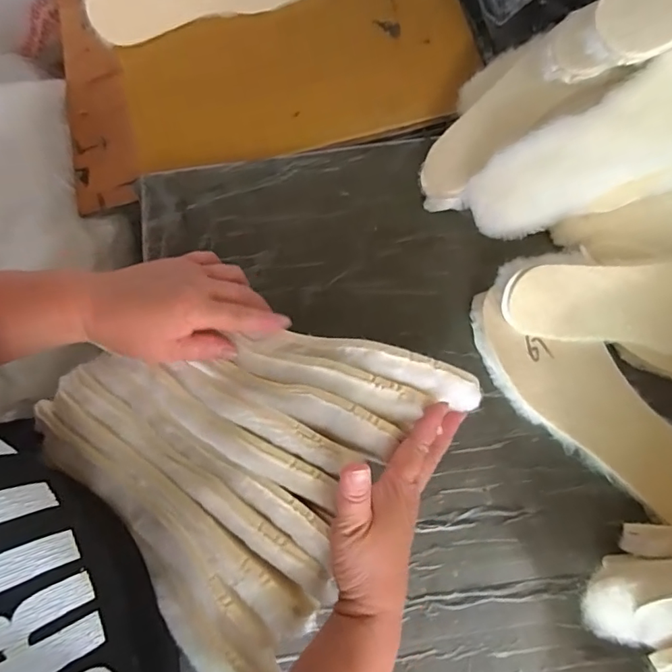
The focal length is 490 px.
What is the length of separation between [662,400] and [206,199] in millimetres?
496

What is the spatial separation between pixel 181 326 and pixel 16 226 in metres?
0.247

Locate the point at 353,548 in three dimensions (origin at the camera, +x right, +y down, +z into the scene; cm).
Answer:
(1.2, 13.8, 32.3)

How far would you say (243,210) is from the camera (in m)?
0.524

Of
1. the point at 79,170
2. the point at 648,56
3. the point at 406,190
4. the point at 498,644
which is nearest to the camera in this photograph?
the point at 648,56

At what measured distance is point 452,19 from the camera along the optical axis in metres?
0.550

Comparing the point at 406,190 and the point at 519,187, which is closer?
the point at 519,187

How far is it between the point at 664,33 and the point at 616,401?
0.295 m

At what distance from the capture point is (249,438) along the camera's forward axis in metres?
0.380

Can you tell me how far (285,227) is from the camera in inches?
20.49

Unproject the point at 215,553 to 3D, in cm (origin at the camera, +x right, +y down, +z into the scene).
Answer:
(-8.6, 15.7, 36.1)

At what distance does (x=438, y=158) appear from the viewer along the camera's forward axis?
19.43 inches

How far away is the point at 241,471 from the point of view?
1.229ft

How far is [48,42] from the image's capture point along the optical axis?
696 millimetres

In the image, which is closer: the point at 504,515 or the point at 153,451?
the point at 153,451

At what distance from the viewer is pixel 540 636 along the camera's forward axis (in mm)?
424

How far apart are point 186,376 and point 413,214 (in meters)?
0.275

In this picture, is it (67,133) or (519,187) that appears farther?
(67,133)

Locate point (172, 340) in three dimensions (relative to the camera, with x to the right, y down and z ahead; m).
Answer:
(-0.128, 0.003, 0.394)

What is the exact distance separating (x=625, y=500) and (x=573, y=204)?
27.1 cm

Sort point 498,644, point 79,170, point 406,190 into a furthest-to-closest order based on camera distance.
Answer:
point 79,170 > point 406,190 > point 498,644

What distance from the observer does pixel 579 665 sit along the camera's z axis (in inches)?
16.45

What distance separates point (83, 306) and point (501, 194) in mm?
358
